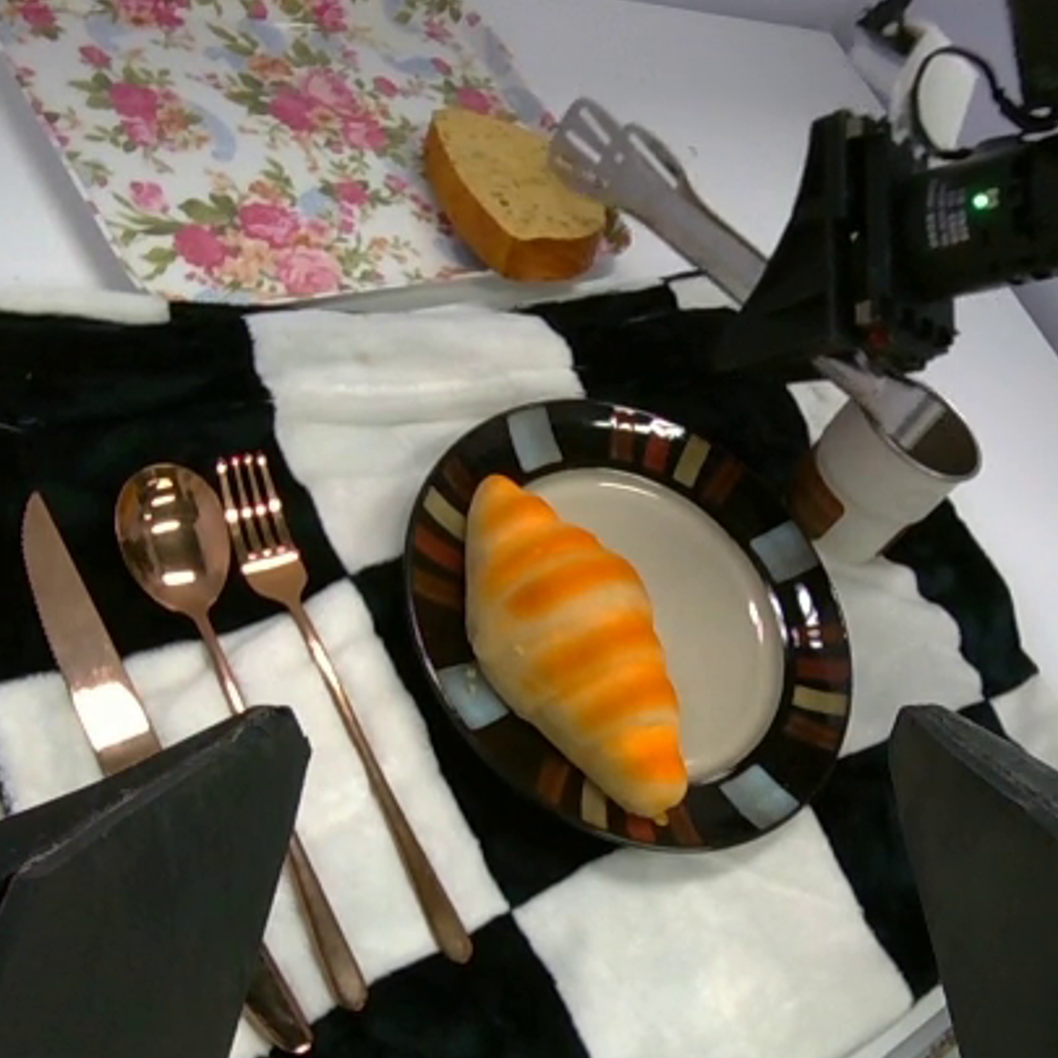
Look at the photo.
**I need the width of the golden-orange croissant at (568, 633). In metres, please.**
Probably around 0.071m.

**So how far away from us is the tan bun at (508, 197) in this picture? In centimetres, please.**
Somewhere near 53.8cm.

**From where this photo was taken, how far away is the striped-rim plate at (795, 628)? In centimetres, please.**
I'd estimate 50.2cm.

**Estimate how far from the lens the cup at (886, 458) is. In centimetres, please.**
50.3cm, roughly.

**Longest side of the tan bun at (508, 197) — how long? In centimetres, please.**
About 11.9cm, I think.

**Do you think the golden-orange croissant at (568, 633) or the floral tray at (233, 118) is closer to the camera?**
The golden-orange croissant is closer to the camera.

